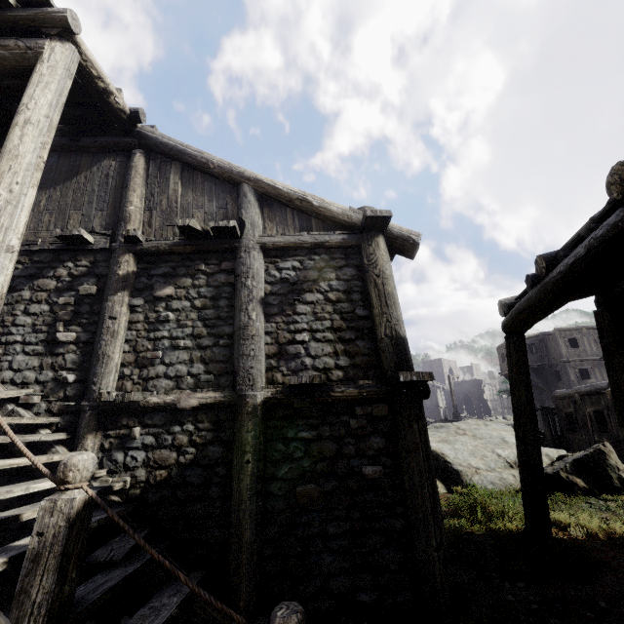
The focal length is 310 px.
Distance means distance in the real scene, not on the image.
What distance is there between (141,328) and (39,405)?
188cm

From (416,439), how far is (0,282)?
5.62 m

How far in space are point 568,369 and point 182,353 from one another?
32.6 m

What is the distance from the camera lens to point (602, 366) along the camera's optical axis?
86.9 ft

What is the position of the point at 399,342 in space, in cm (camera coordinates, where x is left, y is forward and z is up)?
(-143, 510, -50)

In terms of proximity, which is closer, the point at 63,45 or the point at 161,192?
the point at 63,45

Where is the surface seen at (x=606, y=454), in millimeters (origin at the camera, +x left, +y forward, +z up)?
(-9076, 9602, -4396)

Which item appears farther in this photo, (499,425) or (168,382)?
(499,425)

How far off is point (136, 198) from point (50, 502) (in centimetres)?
556

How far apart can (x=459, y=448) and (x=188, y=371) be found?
1093cm

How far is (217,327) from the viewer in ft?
17.8

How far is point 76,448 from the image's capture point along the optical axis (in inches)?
183

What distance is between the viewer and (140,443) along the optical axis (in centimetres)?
474

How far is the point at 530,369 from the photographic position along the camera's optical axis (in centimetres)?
2980

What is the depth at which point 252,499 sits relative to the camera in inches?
170

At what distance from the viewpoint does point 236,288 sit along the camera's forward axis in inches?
221

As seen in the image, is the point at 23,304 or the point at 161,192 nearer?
the point at 23,304

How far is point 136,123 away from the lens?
6645 mm

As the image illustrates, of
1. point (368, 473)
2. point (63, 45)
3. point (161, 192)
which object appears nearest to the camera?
point (368, 473)

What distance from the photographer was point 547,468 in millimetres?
10234

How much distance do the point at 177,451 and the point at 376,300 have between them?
13.0 ft

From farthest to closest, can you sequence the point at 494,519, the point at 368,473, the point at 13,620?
the point at 494,519
the point at 368,473
the point at 13,620

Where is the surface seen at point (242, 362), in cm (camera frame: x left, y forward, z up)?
(112, 502, -81)
